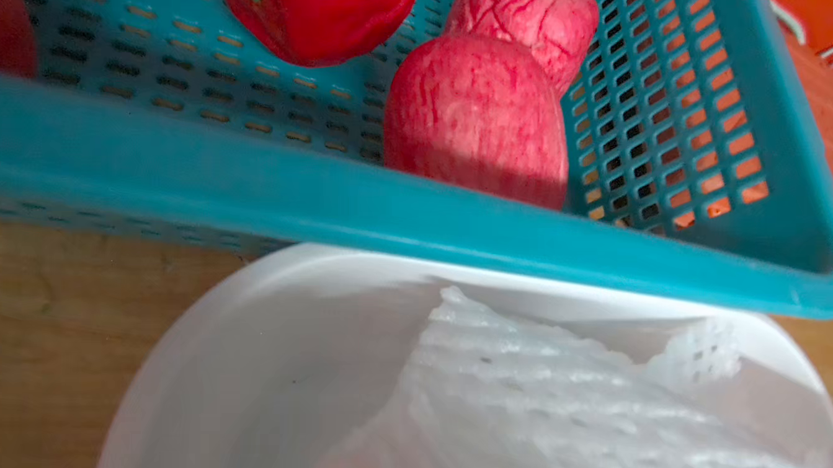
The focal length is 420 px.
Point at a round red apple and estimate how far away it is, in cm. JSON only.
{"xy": [472, 113], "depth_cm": 13.2}
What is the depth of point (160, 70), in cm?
15.7
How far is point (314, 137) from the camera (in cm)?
17.6
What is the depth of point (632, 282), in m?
0.086
